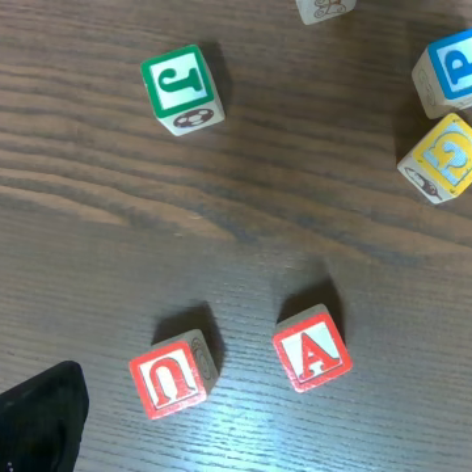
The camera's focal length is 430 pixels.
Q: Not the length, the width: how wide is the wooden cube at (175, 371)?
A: Side to side, the width of the wooden cube at (175, 371) is about 38 mm.
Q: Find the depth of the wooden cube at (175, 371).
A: The z-distance from the camera to the wooden cube at (175, 371) is 199 mm.
